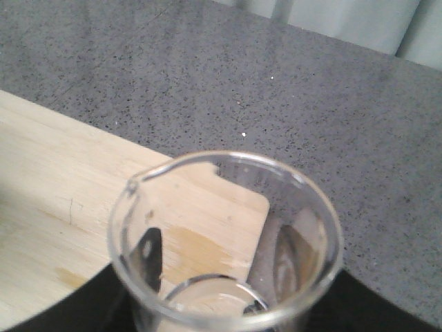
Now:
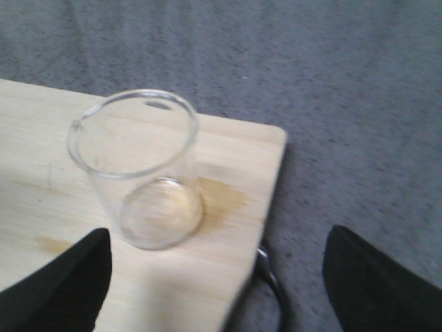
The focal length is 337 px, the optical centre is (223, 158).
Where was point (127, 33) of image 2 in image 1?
[144, 67]
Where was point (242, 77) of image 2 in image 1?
[241, 133]
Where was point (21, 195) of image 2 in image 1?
[45, 225]
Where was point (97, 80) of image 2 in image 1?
[113, 113]
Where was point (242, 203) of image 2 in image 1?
[228, 262]
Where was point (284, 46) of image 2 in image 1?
[281, 109]
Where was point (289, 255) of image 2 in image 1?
hidden
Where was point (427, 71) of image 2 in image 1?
[395, 157]
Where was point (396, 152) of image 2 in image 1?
[356, 230]
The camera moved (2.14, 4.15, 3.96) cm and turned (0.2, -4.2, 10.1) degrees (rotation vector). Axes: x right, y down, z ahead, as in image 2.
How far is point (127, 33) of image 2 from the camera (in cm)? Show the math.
Same point in image 1: (144, 67)
Lens distortion: small
With the camera's turn undone = (144, 67) rotated by (-0.2, 4.2, -10.1) degrees = (155, 83)
Parallax in y = 83 − 33 = 50 px
Pixels from centre = 83 − 158 = -75 px
Depth = (focal length × move down − pixels from centre × move ahead) / parallax = (337 × 4.15 − (-75) × 3.96) / 50 = (1398.55 − (-297)) / 50 = 1695.55 / 50 = 33.9 cm
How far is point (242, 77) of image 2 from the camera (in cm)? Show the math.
Same point in image 1: (241, 133)
Lens distortion: small
With the camera's turn undone = (241, 133) rotated by (-0.2, 4.2, -10.1) degrees = (261, 129)
Parallax in y = 129 − 77 = 52 px
Pixels from centre = 129 − 158 = -29 px
Depth = (focal length × move down − pixels from centre × move ahead) / parallax = (337 × 4.15 − (-29) × 3.96) / 52 = (1398.55 − (-114.84)) / 52 = 1513.39 / 52 = 29.1 cm
